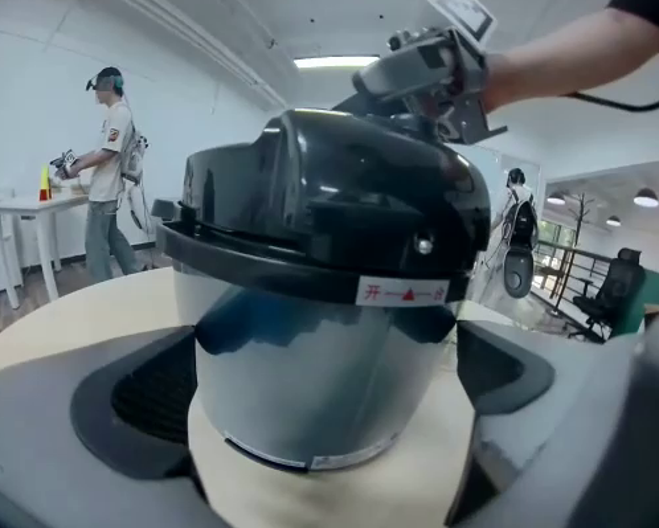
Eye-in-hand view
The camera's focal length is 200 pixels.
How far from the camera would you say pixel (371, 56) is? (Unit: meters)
1.700 m.
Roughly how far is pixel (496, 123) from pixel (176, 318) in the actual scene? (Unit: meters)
It comes to 4.646 m.
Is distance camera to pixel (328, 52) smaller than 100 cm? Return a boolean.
False
